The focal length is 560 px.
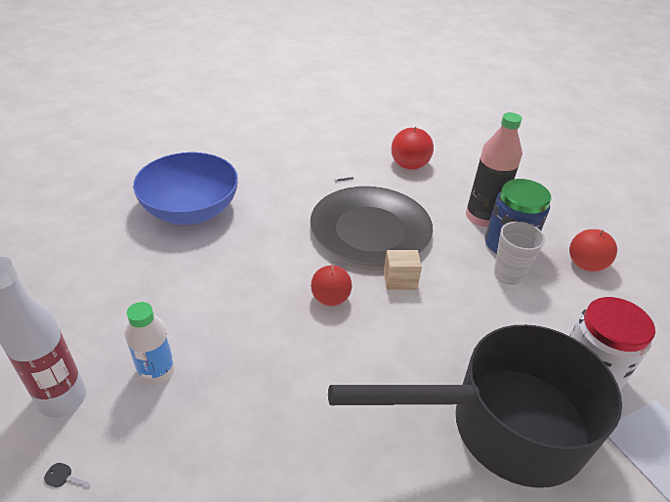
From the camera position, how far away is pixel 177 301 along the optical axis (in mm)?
839

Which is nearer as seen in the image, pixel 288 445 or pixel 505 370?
pixel 288 445

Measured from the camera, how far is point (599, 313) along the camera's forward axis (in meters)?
0.704

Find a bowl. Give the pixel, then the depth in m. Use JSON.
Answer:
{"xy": [186, 187], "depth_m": 1.036}

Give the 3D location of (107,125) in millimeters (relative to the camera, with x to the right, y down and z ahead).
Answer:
(-487, -269, 1201)

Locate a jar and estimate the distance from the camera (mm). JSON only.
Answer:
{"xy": [615, 334], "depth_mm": 680}

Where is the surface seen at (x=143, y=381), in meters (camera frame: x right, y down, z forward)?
(-0.252, 0.171, 0.728)

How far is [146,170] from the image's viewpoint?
0.992 m

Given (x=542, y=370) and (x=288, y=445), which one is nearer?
(x=288, y=445)

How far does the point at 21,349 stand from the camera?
0.595 metres

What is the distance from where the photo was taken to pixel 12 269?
557 millimetres

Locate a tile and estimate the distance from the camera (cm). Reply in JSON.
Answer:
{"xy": [662, 449], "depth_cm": 69.5}

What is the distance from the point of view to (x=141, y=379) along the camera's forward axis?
72.8 centimetres

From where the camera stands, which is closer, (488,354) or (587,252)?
(488,354)

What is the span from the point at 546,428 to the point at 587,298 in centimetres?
26.6

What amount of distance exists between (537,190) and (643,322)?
0.280 m

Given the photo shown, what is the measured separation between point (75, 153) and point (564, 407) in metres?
0.985

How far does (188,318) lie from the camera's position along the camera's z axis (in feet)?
2.672

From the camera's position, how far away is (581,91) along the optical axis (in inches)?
55.91

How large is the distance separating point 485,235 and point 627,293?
0.770 ft
